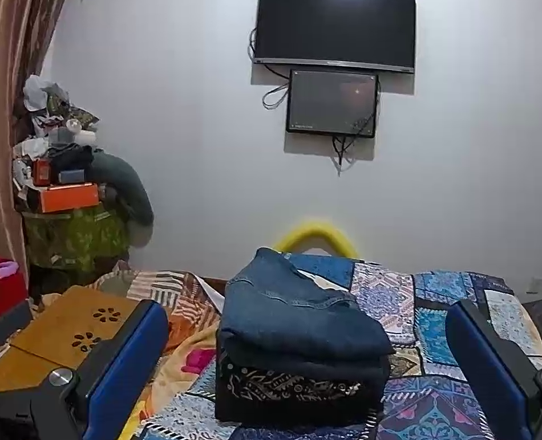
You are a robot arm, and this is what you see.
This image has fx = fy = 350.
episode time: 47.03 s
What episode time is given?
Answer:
47.03 s
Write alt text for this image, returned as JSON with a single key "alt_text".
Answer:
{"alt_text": "Gripper view of folded denim stacked on a dark patterned garment on a patchwork bedspread, with a wall-mounted screen behind"}
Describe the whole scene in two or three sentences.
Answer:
A small stack of folded clothes, with blue denim on top of a dark patterned piece, sits on a bed with a patchwork-print cover, and dark blue gripper fingers are visible on either side. Behind it is a plain pale wall with a dark screen and a smaller dark panel mounted below it. On the left, a pile of assorted items is stacked on something covered in green fabric, next to a brown curtain.
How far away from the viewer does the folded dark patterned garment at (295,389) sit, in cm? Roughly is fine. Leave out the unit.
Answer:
44
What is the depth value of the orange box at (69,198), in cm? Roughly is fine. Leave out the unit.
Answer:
130
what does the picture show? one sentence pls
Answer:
A gripper's view of folded clothes on a bed with a colorful patterned cover, in a room with a screen mounted on the wall.
